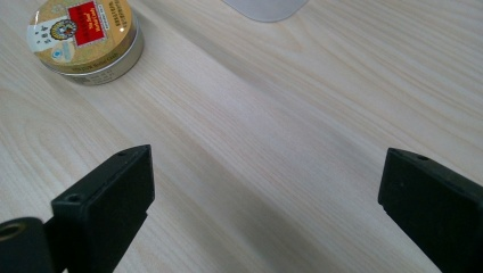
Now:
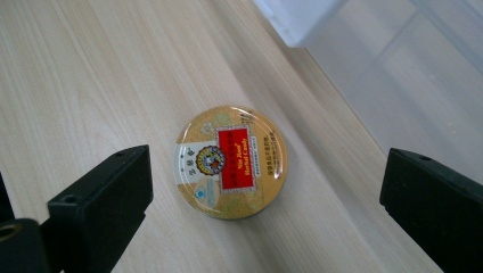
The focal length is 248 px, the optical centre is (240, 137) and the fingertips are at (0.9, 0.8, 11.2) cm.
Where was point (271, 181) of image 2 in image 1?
[119, 29]
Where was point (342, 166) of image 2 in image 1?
[195, 23]
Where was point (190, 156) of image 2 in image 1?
[44, 31]
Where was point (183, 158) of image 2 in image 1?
[38, 34]
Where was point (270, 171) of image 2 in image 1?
[117, 23]
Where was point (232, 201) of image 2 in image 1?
[87, 51]
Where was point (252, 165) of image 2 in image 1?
[101, 23]
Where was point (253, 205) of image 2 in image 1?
[106, 49]
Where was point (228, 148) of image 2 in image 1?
[78, 18]
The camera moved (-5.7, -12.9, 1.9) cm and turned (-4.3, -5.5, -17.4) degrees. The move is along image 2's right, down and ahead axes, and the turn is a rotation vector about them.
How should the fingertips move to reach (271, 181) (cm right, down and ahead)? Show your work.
Same point in image 1: (119, 29)
Lens distortion: small
Corrected for the turn = (119, 29) rotated by (4.3, 5.5, 17.4) degrees = (183, -18)
Shift in y = -18 - 181 = -199 px
Pixels from centre = -18 - 137 = -155 px
Depth = (focal length * move down - pixels from centre * move ahead) / shift = (248 * (-12.9) - (-155) * 1.9) / (-199) = (-3199.2 - (-294.5)) / (-199) = -2904.7 / (-199) = 14.6 cm
Right of the camera = (x - centre x) * depth / focal length = (271 - 240) * 14.6 / 248 = 1.8 cm
Down from the camera = (y - centre y) * depth / focal length = (181 - 137) * 14.6 / 248 = 2.6 cm
From the fingertips = (right, down, depth) - fingertips = (1.8, 2.6, 14.6) - (0.9, 0.8, 11.2) = (0.9, 1.8, 3.4) cm
Between the fingers? no
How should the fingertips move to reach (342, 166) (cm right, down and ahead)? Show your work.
Same point in image 1: (195, 23)
Lens distortion: small
Corrected for the turn = (195, 23) rotated by (4.3, 5.5, 17.4) degrees = (258, -4)
Shift in y = -4 - 166 = -170 px
Pixels from centre = -4 - 137 = -141 px
Depth = (focal length * move down - pixels from centre * move ahead) / shift = (248 * (-12.9) - (-141) * 1.9) / (-170) = (-3199.2 - (-267.9)) / (-170) = -2931.3 / (-170) = 17.2 cm
Right of the camera = (x - centre x) * depth / focal length = (342 - 240) * 17.2 / 248 = 7.1 cm
Down from the camera = (y - centre y) * depth / focal length = (166 - 137) * 17.2 / 248 = 2.0 cm
From the fingertips = (right, down, depth) - fingertips = (7.1, 2.0, 17.2) - (0.9, 0.8, 11.2) = (6.2, 1.2, 6.0) cm
Between the fingers? no
